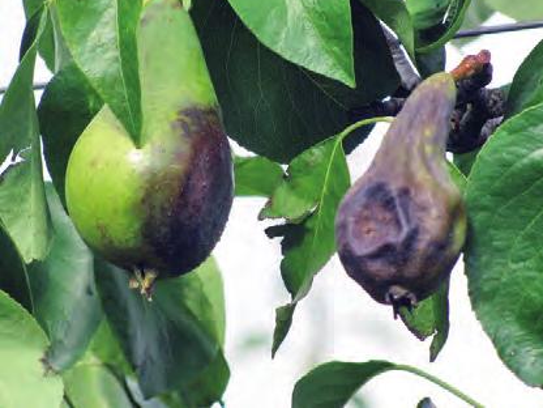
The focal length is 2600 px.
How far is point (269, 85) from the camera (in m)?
0.943
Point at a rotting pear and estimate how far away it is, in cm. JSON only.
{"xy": [157, 169], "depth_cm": 81.4}
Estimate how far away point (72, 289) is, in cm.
104.4
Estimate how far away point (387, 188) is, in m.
0.800
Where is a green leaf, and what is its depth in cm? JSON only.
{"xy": [307, 220], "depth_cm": 91.9}
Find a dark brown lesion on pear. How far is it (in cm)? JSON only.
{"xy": [191, 195], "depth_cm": 81.8}
